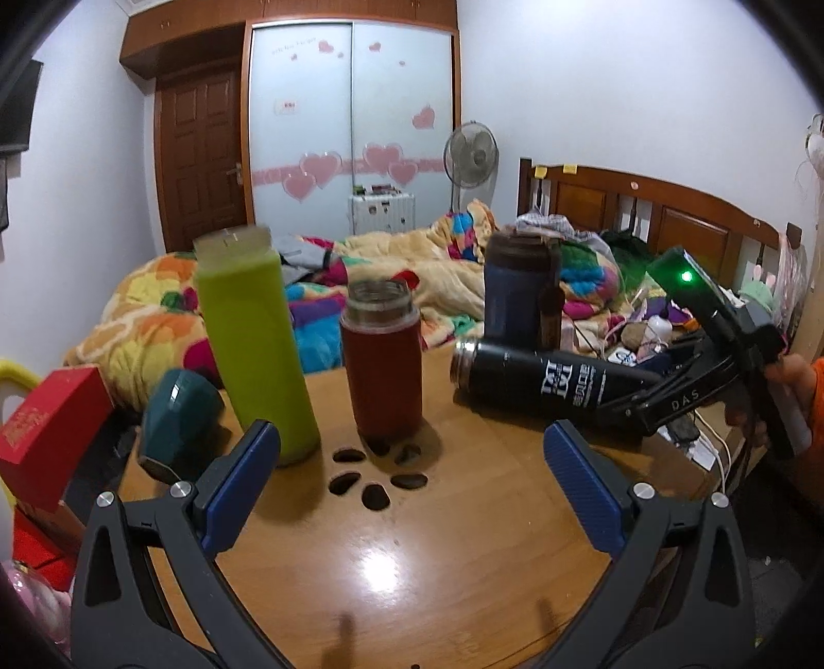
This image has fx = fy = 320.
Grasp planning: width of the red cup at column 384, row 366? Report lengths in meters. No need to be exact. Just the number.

0.06

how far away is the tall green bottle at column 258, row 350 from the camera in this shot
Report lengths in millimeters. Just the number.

186

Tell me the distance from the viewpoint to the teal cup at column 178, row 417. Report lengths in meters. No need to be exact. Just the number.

0.19

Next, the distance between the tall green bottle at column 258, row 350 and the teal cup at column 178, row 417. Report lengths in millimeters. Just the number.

103

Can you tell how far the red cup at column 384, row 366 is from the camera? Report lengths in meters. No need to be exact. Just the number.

0.22

